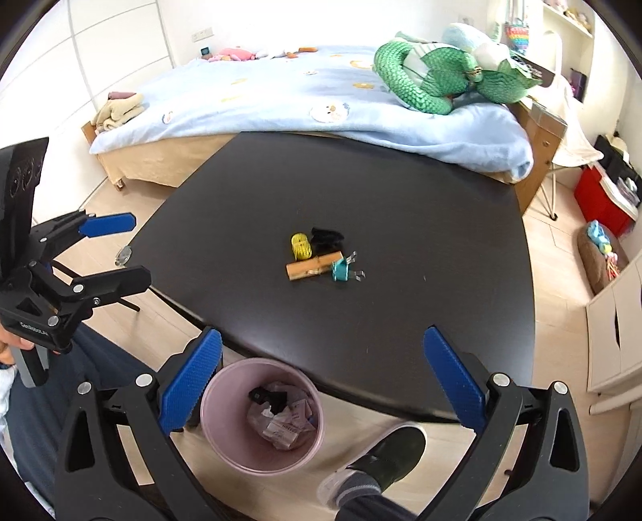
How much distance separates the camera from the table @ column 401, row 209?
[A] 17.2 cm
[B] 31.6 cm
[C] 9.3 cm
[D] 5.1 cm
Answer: [B] 31.6 cm
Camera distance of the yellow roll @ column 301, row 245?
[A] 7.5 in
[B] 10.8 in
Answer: [B] 10.8 in
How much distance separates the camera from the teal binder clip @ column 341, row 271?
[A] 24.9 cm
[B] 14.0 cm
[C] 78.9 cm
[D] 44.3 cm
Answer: [A] 24.9 cm
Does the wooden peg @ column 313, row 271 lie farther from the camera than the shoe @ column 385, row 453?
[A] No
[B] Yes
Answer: [A] No
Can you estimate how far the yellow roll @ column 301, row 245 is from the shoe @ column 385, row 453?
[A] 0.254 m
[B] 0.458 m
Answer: [B] 0.458 m
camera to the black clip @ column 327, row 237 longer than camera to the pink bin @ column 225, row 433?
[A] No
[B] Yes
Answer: [A] No
